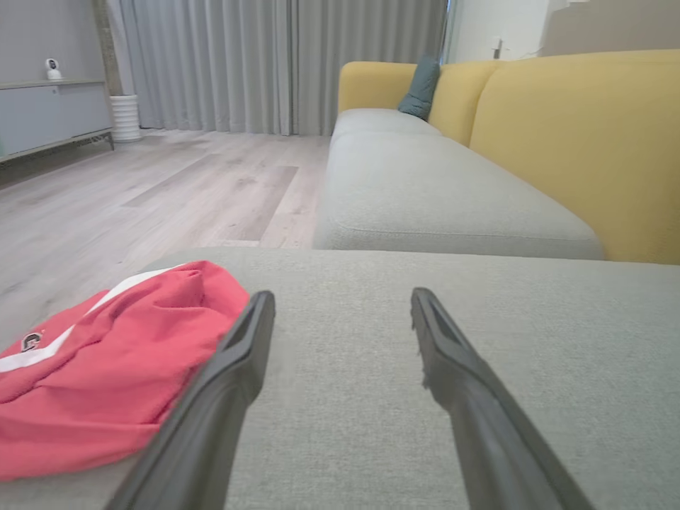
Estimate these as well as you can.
> Pick the farther one: the spot at [247, 439] or the spot at [528, 64].
the spot at [528, 64]
> Pick the farther one: the spot at [633, 436] or the spot at [365, 296].
the spot at [365, 296]
> Pick the farther one: the spot at [110, 256] or the spot at [617, 132].
the spot at [110, 256]
> What distance is the spot at [664, 62] from the camera at?
approx. 25.0 inches
> Say how far the spot at [617, 132] is from the spot at [365, 296].
approx. 27.9 inches
